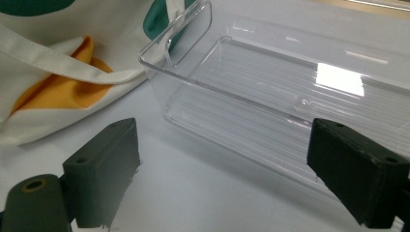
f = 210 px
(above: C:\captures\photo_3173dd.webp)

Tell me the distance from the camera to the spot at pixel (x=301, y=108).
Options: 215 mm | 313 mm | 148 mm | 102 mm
215 mm
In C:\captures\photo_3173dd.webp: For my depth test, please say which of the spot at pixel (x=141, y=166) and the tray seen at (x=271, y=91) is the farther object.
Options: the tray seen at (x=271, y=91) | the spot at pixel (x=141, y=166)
the tray seen at (x=271, y=91)
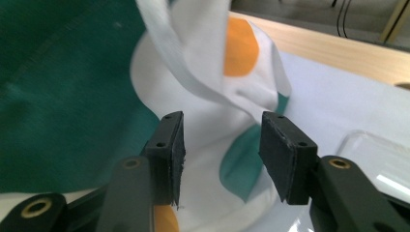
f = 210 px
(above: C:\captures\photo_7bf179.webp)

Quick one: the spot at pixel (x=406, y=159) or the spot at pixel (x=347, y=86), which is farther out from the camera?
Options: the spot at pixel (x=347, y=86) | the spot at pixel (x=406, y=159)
the spot at pixel (x=347, y=86)
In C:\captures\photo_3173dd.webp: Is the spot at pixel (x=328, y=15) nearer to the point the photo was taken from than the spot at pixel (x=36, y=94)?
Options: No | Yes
No
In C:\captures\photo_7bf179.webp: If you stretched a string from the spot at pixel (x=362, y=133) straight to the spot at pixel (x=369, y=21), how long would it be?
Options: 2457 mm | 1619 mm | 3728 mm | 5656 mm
1619 mm
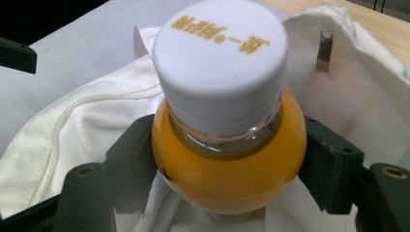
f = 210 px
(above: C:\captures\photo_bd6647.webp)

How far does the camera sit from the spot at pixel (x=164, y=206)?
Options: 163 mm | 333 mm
163 mm
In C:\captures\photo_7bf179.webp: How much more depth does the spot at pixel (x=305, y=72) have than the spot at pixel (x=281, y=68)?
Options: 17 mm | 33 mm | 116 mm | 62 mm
62 mm
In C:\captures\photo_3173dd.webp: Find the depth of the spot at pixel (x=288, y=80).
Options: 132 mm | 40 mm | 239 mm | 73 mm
239 mm
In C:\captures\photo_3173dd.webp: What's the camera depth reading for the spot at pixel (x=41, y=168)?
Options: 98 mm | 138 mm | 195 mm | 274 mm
195 mm
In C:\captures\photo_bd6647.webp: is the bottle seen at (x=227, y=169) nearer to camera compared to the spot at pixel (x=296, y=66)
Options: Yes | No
Yes
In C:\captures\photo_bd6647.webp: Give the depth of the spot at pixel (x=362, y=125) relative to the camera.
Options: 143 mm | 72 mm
143 mm
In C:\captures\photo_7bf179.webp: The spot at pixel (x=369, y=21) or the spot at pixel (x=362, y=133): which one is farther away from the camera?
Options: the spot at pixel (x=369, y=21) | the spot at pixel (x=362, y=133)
the spot at pixel (x=369, y=21)
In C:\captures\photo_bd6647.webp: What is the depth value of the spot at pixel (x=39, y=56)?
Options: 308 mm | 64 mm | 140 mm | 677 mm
308 mm
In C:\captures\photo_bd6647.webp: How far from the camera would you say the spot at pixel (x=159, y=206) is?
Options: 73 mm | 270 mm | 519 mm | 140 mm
140 mm
